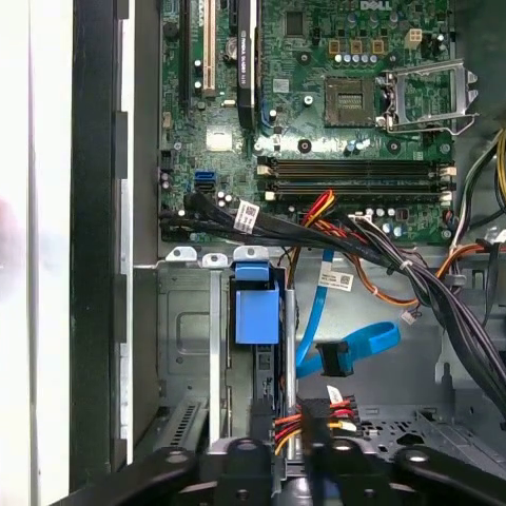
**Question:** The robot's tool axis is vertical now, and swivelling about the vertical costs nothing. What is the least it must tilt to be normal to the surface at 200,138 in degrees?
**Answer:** roughly 2 deg

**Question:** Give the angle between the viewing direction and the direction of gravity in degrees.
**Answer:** roughly 2 deg

